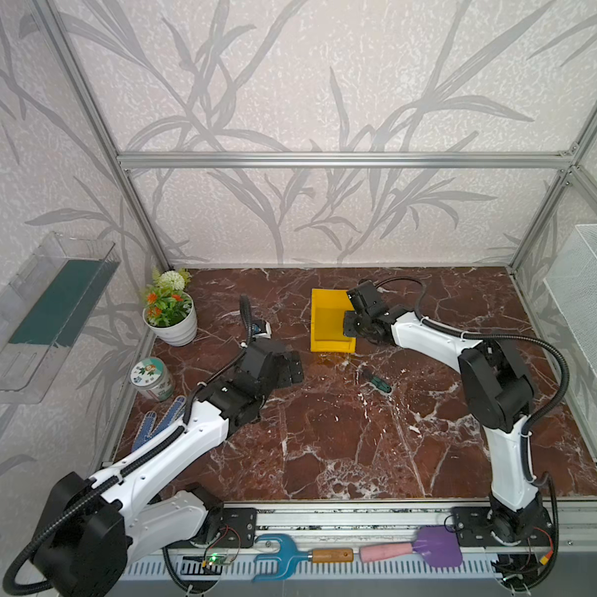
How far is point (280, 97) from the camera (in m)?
0.867
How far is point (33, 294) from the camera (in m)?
0.718
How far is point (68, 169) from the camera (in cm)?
81.5
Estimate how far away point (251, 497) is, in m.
0.794
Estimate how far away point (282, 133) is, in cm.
93.0
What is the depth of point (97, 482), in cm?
42.7
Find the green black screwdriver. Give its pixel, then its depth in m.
(382, 383), 0.943 m
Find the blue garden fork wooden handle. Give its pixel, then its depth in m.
(288, 557), 0.702 m
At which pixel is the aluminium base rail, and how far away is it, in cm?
(294, 535), 74.9 cm
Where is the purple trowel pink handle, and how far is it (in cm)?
(439, 546), 72.8 cm
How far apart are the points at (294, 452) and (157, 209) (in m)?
0.802
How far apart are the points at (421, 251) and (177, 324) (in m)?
0.801
